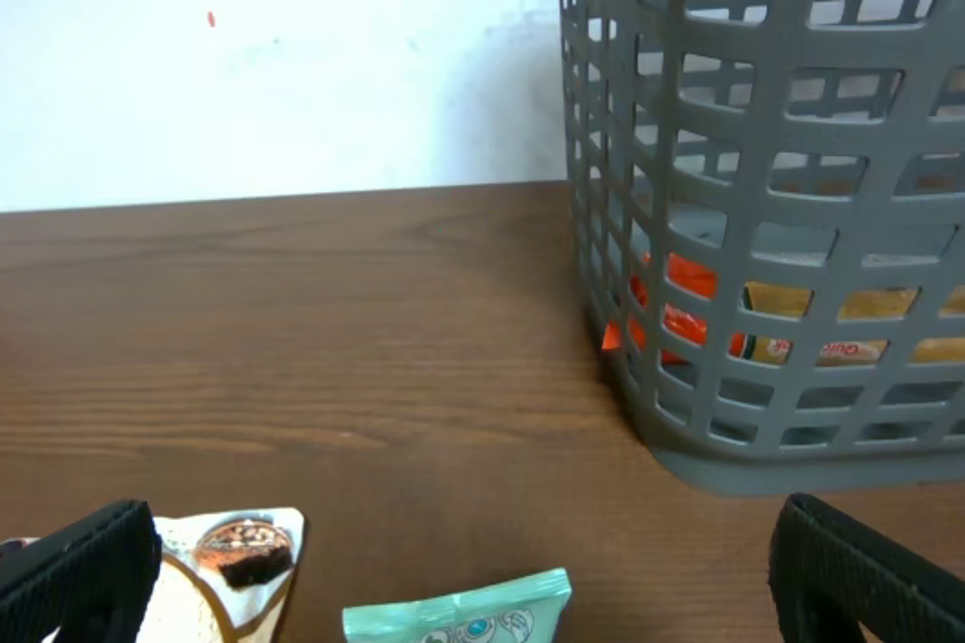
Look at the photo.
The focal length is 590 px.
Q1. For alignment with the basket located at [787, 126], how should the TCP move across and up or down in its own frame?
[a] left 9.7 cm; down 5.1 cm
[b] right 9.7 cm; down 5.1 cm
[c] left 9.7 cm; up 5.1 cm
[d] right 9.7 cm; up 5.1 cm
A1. [d] right 9.7 cm; up 5.1 cm

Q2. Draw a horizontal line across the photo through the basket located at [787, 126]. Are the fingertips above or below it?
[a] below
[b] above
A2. [a] below

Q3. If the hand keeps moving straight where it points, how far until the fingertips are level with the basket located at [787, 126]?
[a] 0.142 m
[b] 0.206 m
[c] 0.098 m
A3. [c] 0.098 m

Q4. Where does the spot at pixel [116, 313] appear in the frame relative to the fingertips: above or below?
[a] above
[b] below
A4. [a] above

